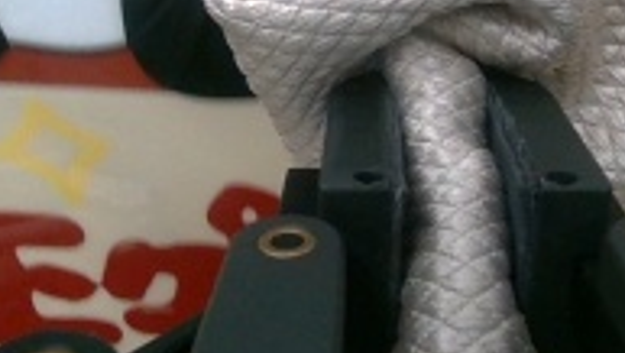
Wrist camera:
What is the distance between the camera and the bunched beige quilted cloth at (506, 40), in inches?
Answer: ~3.6 in.
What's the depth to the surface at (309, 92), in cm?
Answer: ~9.5 cm.
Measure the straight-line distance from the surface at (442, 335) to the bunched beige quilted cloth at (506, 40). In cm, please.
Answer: ~4.0 cm.
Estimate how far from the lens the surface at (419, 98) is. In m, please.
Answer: ~0.092 m.
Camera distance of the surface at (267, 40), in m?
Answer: ~0.086 m.
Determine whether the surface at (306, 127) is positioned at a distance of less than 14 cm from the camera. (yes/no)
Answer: Yes.
